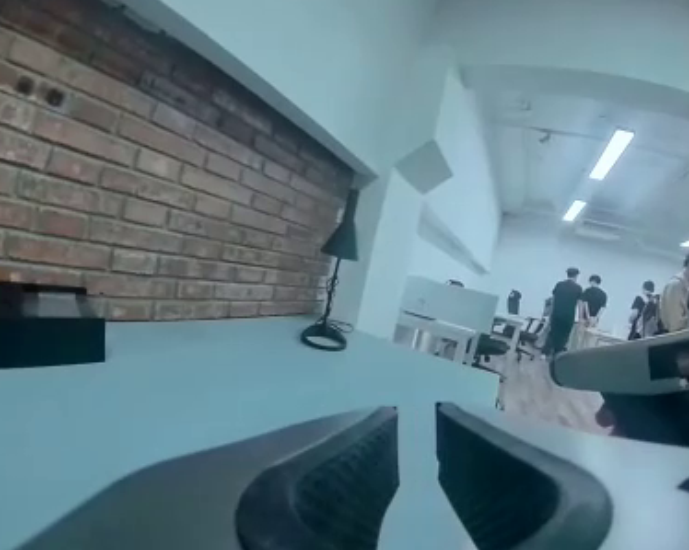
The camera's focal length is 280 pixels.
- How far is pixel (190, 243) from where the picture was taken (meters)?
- 0.763m
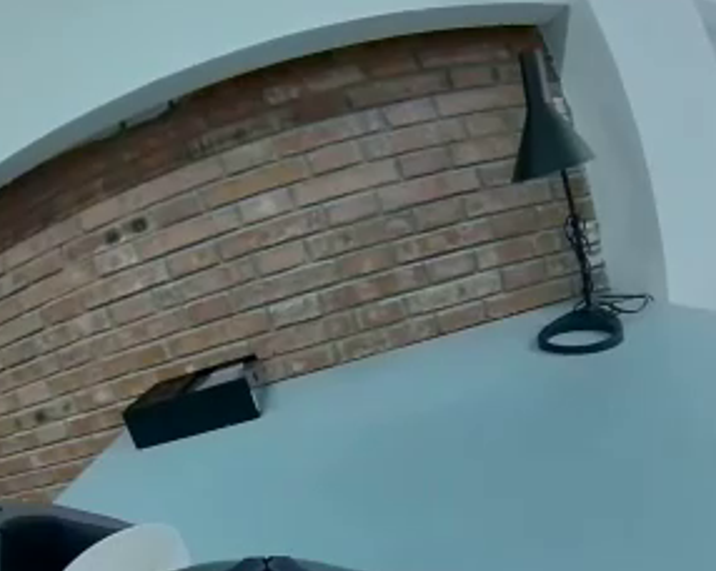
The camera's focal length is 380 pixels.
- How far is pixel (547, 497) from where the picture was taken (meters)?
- 0.291m
